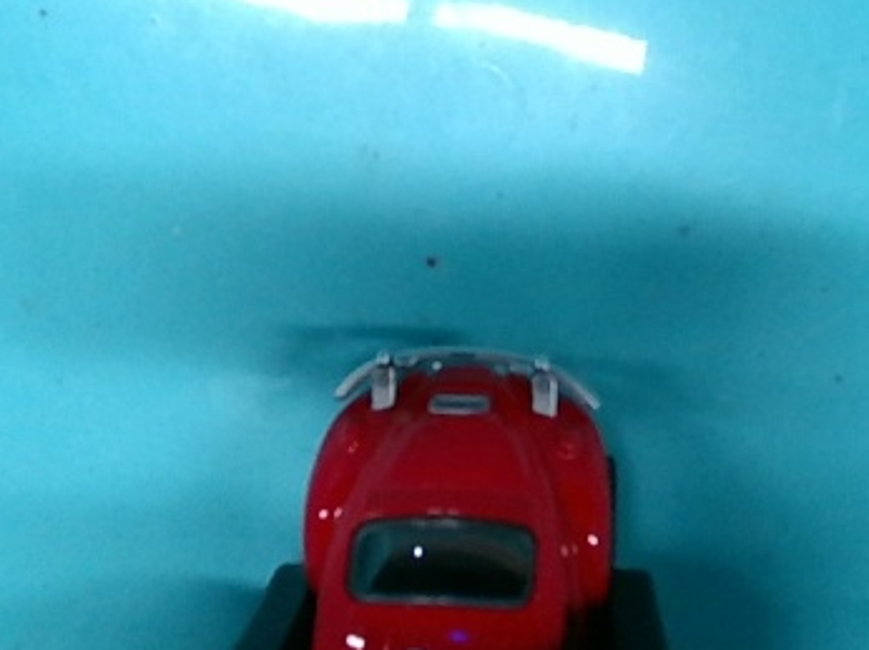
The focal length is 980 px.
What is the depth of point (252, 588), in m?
0.164
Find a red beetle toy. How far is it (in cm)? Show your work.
Position in the image: (453, 583)
Edge pixels: (317, 609), (596, 609)
Size in the image = 596 - 317 = 279 px
True size ~ 3.7 cm
Distance = focal length * true size / size in the image = 980 * 3.7 / 279 = 13.0 cm
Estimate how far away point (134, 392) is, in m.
0.158
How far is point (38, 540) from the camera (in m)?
0.160
